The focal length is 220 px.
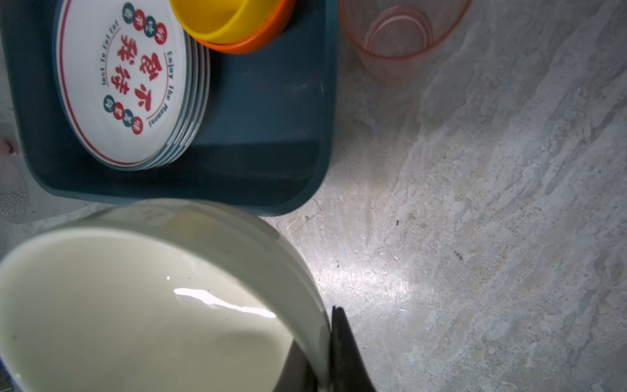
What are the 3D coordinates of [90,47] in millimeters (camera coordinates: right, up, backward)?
(-263, 154, -250)

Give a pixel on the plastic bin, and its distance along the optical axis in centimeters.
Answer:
(265,136), 23.3 centimeters

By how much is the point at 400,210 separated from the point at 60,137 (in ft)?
1.31

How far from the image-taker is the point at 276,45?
0.708 feet

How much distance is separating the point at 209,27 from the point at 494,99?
0.23 metres

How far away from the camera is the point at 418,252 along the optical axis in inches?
8.32

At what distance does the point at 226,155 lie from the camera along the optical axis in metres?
0.25

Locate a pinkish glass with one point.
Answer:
(400,41)

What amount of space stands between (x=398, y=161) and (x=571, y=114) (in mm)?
128

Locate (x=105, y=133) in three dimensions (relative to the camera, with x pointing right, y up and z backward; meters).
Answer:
(-0.253, 0.065, -0.257)

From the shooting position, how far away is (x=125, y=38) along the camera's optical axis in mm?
236

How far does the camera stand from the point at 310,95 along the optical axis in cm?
21.4

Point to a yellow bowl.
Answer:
[217, 16]

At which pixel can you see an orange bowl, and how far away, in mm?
[258, 37], 170 mm

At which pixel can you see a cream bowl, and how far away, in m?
(136, 305), 0.107 m

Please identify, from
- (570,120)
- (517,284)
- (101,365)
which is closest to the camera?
(101,365)

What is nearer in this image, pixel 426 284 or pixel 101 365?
pixel 101 365

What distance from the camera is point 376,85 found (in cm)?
20.1

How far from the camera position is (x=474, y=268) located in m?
0.20

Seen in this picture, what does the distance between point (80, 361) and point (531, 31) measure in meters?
0.32

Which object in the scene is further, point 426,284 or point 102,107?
point 102,107

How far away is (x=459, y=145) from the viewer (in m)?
0.19
